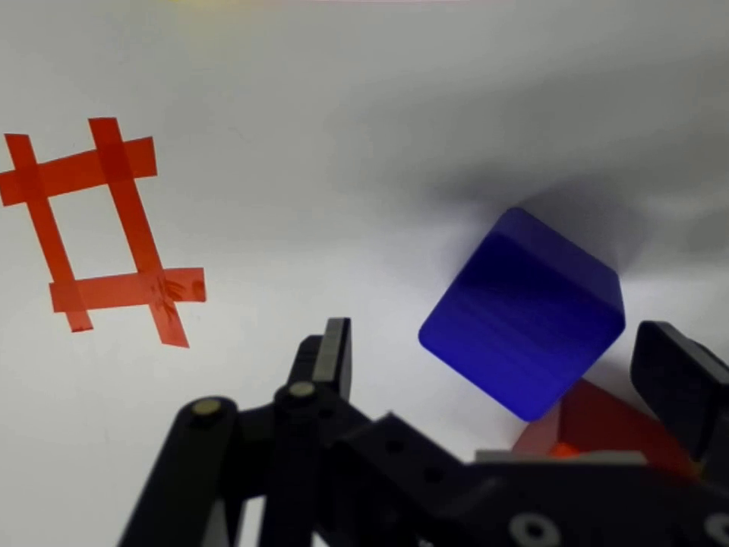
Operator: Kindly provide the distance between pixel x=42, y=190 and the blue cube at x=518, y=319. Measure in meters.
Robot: 0.270 meters
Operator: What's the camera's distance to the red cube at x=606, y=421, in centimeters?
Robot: 19.0 centimeters
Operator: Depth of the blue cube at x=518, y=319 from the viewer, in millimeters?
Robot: 161 millimeters
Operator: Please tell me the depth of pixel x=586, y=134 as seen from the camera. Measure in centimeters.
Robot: 18.3 centimeters
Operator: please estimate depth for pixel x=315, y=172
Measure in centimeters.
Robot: 22.9 centimeters
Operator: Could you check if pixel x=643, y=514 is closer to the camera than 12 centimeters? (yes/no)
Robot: yes
